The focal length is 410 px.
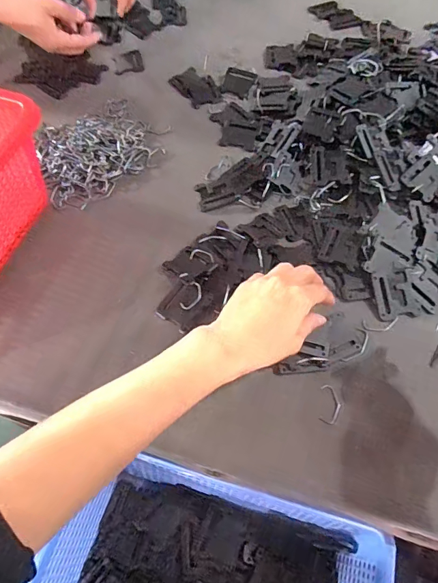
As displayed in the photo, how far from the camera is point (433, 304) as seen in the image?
1.394 feet

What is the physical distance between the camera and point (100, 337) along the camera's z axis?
419 millimetres

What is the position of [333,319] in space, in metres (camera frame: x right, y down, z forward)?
(0.117, 0.028, 0.415)

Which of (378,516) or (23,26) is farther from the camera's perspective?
(23,26)

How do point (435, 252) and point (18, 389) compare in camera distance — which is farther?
point (435, 252)

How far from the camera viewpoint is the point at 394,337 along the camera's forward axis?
0.414 m

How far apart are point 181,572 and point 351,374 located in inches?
10.30

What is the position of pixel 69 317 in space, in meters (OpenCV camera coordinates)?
(-0.158, 0.028, 0.428)

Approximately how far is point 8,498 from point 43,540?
4.7 centimetres

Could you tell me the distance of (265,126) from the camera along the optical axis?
55.1cm

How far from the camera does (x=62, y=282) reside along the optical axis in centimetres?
44.6

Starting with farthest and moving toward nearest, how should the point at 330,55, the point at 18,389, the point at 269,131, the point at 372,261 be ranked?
the point at 330,55
the point at 269,131
the point at 372,261
the point at 18,389

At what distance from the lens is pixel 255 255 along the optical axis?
1.479 feet

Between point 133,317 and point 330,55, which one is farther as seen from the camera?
point 330,55

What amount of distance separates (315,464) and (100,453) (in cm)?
19.4

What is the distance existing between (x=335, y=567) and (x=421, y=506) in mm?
132

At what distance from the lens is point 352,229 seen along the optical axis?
461 mm

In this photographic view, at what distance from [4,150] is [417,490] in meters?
0.481

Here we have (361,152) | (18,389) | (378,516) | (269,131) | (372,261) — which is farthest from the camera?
(269,131)

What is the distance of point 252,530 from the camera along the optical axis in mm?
418

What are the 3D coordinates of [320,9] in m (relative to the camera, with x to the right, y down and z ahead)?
(0.176, -0.491, 0.707)

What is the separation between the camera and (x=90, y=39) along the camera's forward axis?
60.7 cm

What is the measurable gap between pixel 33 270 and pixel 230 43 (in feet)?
1.618
